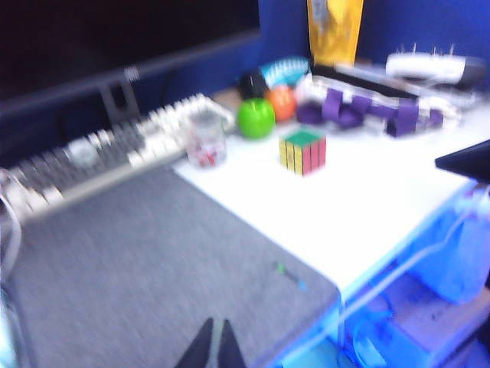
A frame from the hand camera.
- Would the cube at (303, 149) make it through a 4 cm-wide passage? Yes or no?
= No.
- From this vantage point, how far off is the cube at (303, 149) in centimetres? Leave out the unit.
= 55.7
